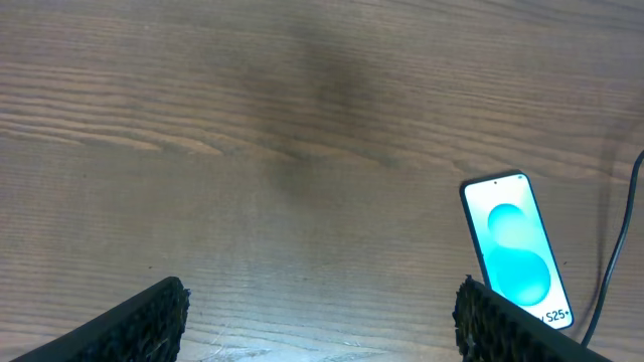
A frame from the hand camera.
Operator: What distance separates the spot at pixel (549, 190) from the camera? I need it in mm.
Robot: 349 mm or so.
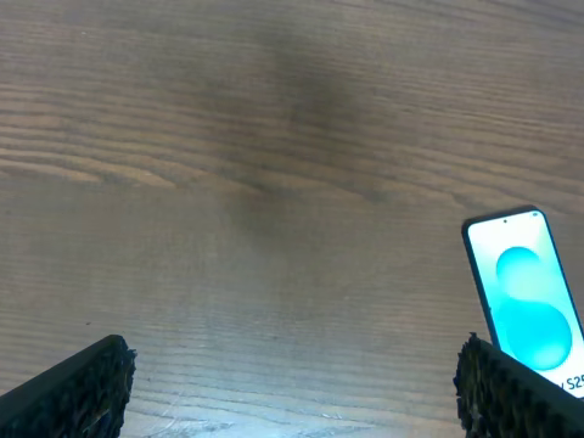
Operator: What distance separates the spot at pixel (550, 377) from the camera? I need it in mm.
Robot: 310 mm or so.
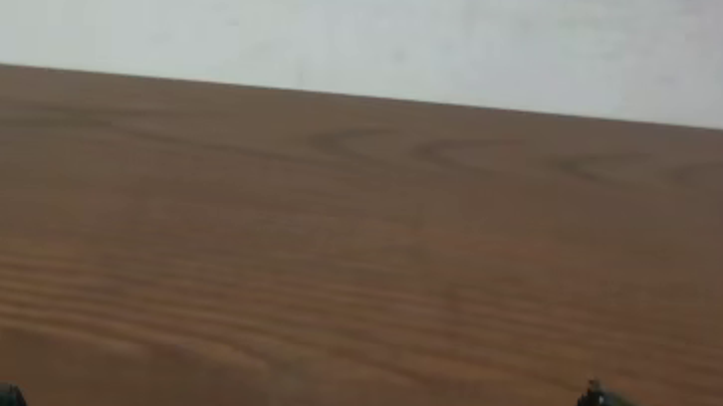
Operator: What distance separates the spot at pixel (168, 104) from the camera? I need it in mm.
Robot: 565 mm or so.
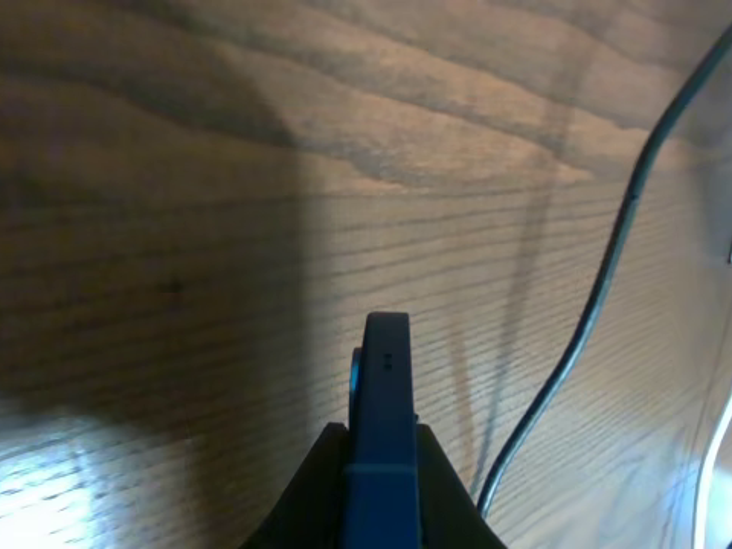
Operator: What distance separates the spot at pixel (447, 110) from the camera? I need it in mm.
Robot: 136 mm or so.
